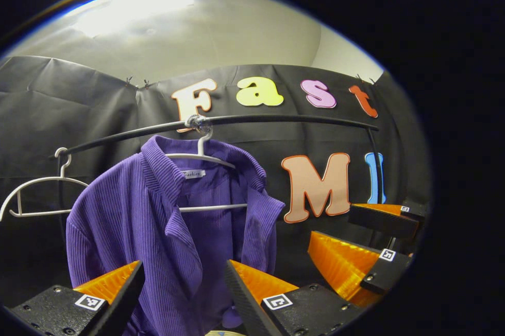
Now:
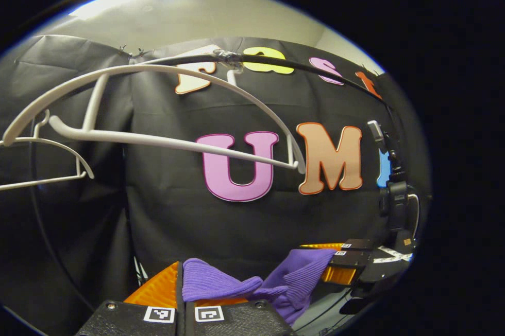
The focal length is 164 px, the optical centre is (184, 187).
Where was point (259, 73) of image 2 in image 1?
[251, 107]
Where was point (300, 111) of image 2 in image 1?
[287, 144]
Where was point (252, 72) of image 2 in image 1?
[244, 107]
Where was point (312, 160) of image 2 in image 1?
[296, 192]
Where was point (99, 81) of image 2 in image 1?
moved
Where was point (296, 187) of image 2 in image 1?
[282, 217]
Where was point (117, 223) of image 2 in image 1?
hidden
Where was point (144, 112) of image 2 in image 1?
hidden
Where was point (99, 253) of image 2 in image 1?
hidden
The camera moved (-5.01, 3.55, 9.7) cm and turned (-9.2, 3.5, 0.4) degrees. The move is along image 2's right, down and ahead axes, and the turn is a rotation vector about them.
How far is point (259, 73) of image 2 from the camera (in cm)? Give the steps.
Match in image 1: (251, 107)
Lens distortion: too large to triangulate
Estimated depth ≈ 46.9 cm
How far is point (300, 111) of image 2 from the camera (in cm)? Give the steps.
Match in image 1: (287, 144)
Lens distortion: too large to triangulate
Estimated depth ≈ 42.1 cm
